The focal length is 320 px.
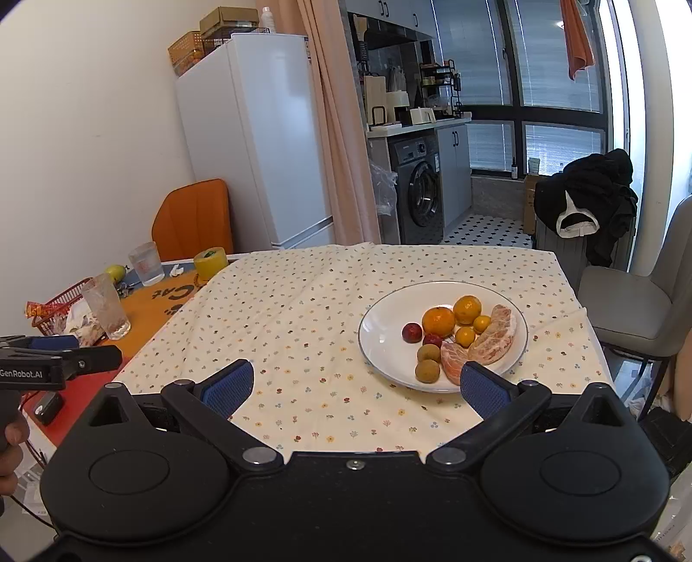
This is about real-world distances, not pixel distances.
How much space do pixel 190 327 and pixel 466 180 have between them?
258.0cm

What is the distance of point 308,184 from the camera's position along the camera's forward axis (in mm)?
1272

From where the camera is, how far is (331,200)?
4.536 ft

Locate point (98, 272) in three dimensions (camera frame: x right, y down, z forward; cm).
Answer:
(-110.5, -5.9, 106.3)

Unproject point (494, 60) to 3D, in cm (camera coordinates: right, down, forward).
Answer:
(117.6, -190.4, 204.2)

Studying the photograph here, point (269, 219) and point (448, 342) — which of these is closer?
point (448, 342)

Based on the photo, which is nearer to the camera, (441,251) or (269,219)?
(441,251)

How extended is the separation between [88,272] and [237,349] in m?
1.126

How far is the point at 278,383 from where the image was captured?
14.93 inches

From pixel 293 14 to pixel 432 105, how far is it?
1.758 m

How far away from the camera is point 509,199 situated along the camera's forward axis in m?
2.488

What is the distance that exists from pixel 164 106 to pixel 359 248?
1.244 m

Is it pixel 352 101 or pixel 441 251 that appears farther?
pixel 352 101

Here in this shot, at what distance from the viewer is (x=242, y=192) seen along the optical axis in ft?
3.861

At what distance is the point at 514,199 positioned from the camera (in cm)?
245.1

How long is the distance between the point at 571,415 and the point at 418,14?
2790mm

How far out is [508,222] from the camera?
251.4 cm

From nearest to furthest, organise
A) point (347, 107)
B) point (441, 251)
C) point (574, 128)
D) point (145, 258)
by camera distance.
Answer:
1. point (441, 251)
2. point (145, 258)
3. point (347, 107)
4. point (574, 128)

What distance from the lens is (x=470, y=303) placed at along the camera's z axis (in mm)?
399

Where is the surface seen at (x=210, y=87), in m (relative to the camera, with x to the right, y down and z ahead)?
(-0.569, -0.781, 0.995)

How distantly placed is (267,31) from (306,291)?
1.200 m

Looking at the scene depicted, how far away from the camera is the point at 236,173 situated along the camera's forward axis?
45.02 inches

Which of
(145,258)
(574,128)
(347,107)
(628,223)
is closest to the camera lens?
(145,258)
